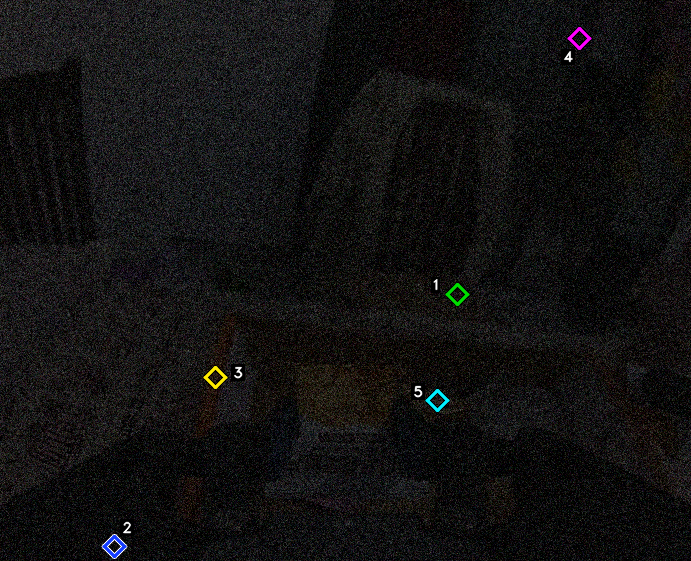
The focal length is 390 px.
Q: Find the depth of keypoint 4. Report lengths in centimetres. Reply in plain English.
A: The depth is 136.7 centimetres.
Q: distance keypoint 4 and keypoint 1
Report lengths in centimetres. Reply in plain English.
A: Estimated: 150.4 centimetres.
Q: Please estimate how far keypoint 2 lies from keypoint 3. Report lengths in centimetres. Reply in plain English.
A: Around 17.4 centimetres.
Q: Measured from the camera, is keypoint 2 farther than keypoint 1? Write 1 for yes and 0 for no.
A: 0
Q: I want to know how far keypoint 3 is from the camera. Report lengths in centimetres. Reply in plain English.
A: The camera is 21.1 centimetres from keypoint 3.
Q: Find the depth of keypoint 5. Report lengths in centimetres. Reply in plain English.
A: 29.8 centimetres.
